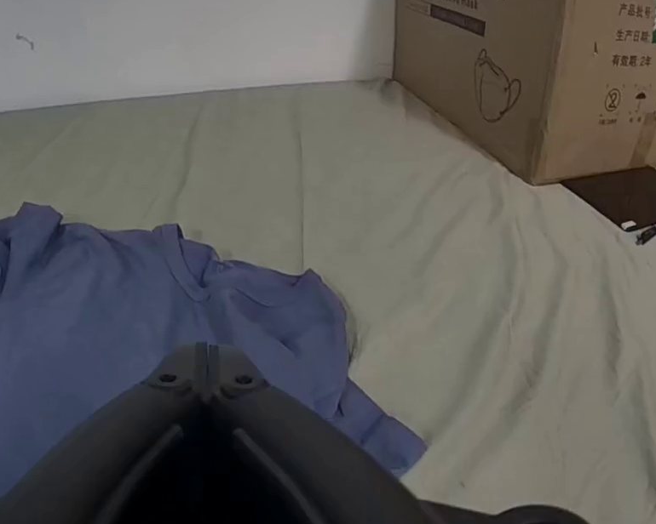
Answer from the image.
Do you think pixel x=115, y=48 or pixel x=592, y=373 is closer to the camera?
Pixel x=592, y=373.
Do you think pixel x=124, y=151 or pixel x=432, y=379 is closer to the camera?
Pixel x=432, y=379.
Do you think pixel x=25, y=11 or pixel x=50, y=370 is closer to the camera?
Pixel x=50, y=370.
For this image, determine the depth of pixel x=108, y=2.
About 90.0 centimetres.
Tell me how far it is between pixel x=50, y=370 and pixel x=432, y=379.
About 35.1 centimetres.
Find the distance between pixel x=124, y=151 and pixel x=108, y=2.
About 42.5 centimetres.
